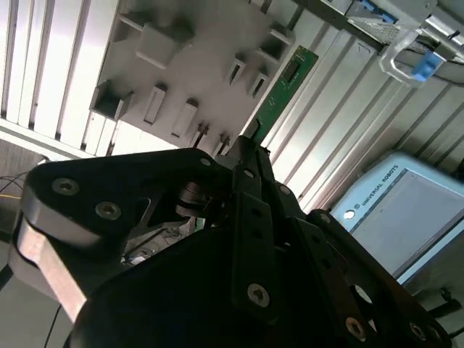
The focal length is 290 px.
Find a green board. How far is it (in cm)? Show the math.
Pixel: (285, 88)
Endpoints: (272, 88), (289, 100)
Size in pixels = sqrt((289 - 272)^2 + (100 - 88)^2) = 21 px
Real size: about 1.2 cm
Distance from the camera = focal length * real size / size in pixels = 290 * 1.2 / 21 = 16.6 cm
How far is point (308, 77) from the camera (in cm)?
39.3
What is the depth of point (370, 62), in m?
0.380
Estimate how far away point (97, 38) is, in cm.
36.8
